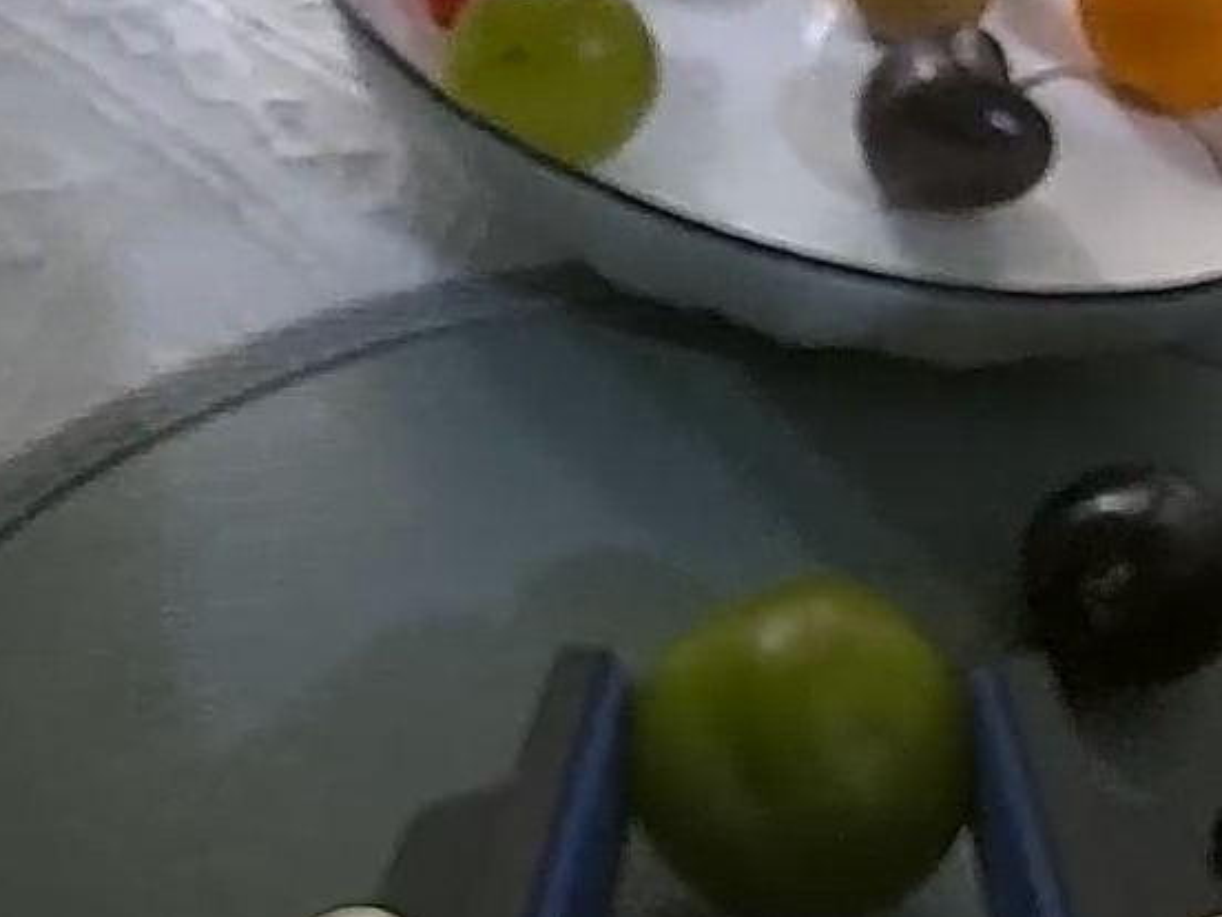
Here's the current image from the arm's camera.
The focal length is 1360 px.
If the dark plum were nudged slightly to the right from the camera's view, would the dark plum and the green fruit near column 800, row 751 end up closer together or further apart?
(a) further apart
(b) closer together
a
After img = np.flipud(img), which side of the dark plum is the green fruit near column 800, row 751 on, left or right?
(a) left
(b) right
a
